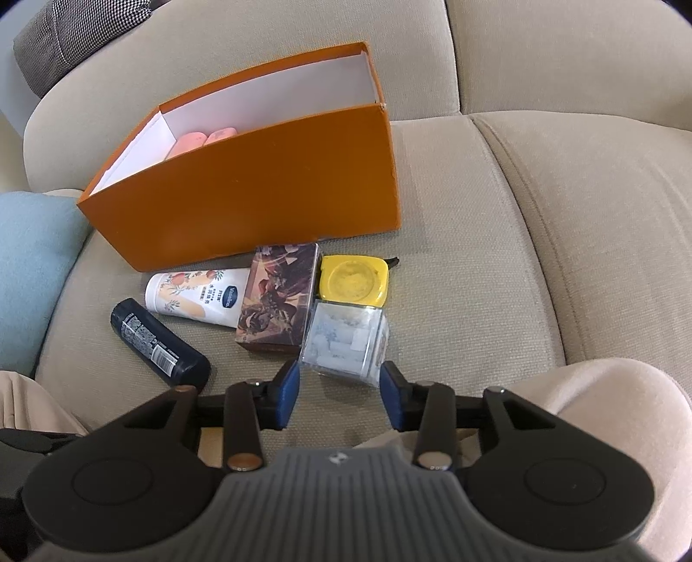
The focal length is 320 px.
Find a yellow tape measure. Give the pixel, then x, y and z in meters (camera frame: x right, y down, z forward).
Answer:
(353,279), at (0.008, -0.015, 0.243)

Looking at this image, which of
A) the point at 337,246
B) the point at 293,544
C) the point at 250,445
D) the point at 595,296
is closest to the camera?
the point at 293,544

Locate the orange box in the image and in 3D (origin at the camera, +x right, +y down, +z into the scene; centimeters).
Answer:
(259, 194), at (-6.2, -7.8, 22.9)

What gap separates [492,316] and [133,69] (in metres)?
0.608

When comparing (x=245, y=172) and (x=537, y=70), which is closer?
(x=245, y=172)

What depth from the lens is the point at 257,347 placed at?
238 millimetres

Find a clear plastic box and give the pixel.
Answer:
(341, 341)

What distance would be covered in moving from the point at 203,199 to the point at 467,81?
0.406m

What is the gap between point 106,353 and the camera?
277 millimetres

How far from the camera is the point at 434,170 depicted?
30.8 centimetres

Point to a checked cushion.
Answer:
(78, 30)

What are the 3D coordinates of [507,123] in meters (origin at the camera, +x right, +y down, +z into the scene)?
(0.213, -0.226, 0.332)

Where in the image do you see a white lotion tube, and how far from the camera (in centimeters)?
[194, 294], 26.5 centimeters

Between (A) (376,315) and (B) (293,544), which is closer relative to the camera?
(B) (293,544)

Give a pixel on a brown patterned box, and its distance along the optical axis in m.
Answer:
[277, 298], 0.243 m

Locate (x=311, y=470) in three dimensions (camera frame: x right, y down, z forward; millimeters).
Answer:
(-6, 33, 55)

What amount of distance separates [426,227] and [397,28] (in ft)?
1.000

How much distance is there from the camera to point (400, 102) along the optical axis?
39.7 cm

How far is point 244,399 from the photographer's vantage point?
86 millimetres

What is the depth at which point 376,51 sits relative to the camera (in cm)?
34.3

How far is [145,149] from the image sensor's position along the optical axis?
315 mm

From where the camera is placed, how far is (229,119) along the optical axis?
0.357m

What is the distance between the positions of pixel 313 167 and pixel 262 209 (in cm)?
5.7
